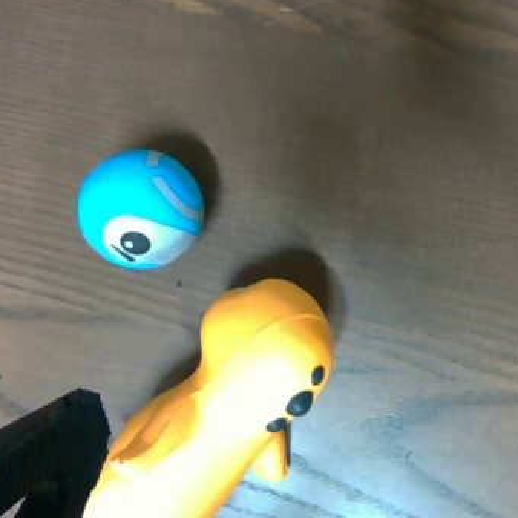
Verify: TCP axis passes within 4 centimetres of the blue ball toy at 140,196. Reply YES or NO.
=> NO
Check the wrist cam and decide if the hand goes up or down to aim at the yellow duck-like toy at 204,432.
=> Down
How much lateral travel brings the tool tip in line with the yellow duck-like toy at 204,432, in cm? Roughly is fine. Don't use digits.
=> Five centimetres to the left
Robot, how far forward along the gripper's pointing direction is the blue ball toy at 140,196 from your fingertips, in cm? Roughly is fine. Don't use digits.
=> Fourteen centimetres
